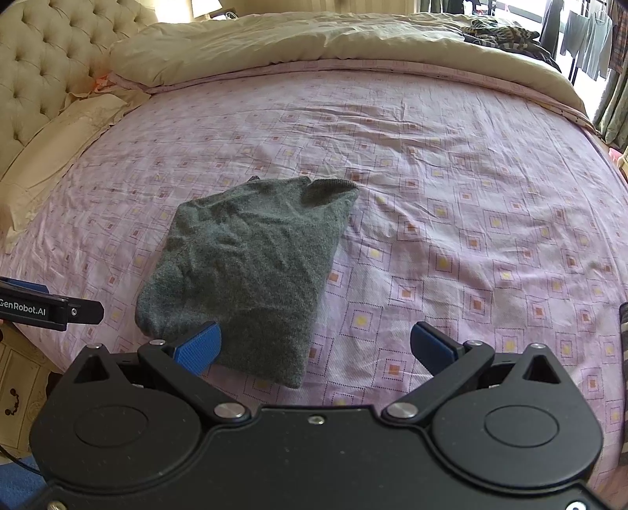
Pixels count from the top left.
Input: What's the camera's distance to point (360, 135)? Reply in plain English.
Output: The camera's distance to point (360, 135) comes out to 47.8 cm.
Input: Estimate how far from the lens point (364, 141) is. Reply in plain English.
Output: Point (364, 141) appears at a camera distance of 46.9 cm.
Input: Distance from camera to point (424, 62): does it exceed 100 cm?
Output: No
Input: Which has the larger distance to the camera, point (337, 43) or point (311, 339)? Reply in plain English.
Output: In this photo, of point (337, 43) and point (311, 339), the more distant one is point (337, 43).
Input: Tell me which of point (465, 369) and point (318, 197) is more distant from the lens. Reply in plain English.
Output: Of point (465, 369) and point (318, 197), the more distant from the viewpoint is point (318, 197).
